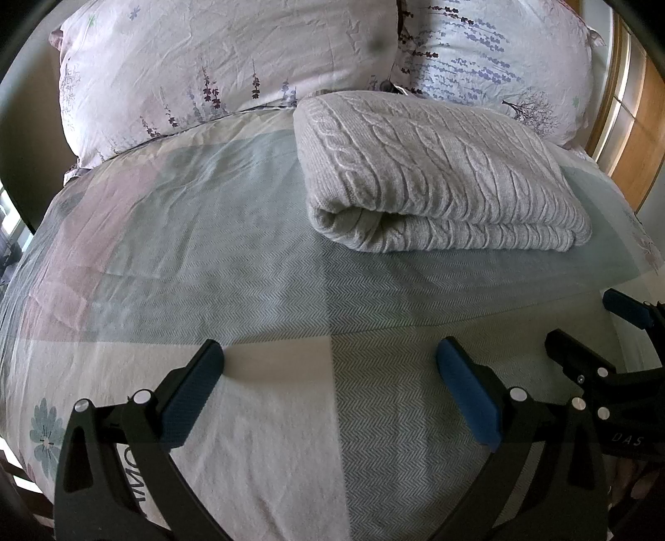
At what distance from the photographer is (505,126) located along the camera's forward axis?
6.35 inches

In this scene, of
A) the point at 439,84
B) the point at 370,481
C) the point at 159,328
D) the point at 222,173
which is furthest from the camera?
the point at 439,84

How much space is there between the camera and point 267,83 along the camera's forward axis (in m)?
0.24

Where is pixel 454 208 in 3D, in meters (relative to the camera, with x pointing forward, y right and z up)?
(0.122, 0.066, 0.036)

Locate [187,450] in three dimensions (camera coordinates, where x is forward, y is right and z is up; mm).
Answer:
(79, -62, -75)

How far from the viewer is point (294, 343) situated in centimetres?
11.0

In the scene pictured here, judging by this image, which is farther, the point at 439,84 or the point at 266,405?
the point at 439,84

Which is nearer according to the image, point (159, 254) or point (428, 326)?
point (428, 326)

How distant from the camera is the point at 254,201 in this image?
16.7 cm

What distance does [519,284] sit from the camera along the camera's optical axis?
128 millimetres

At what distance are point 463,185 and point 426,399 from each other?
0.359ft

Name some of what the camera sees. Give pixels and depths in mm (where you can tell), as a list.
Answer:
- folded cable-knit sweater (432, 175)
- patchwork bedspread (249, 271): 133 mm

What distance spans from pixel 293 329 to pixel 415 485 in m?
0.09

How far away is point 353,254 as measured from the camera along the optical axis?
0.457 ft

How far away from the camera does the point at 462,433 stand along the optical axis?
84mm

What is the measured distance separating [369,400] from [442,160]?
0.417 feet

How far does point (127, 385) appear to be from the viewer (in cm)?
9.2

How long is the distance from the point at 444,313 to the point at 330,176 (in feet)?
0.28
